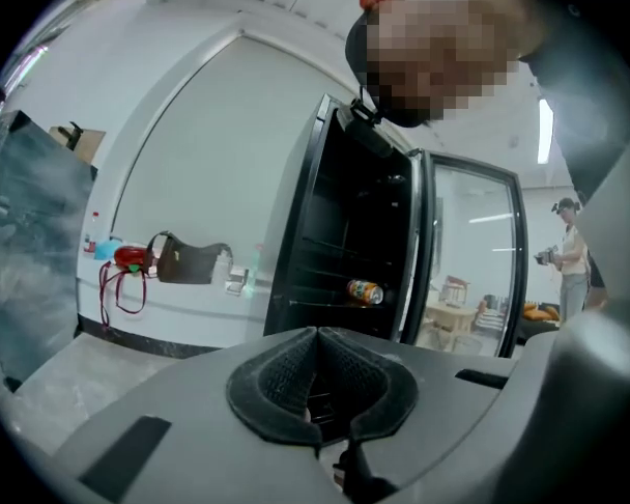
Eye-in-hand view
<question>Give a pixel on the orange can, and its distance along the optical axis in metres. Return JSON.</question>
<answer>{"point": [366, 291], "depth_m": 0.447}</answer>
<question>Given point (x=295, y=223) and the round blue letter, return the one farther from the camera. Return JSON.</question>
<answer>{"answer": null}</answer>
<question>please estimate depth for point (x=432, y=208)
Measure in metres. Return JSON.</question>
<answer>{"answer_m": 0.380}</answer>
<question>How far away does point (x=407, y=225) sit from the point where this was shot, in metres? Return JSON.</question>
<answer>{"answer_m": 0.430}</answer>
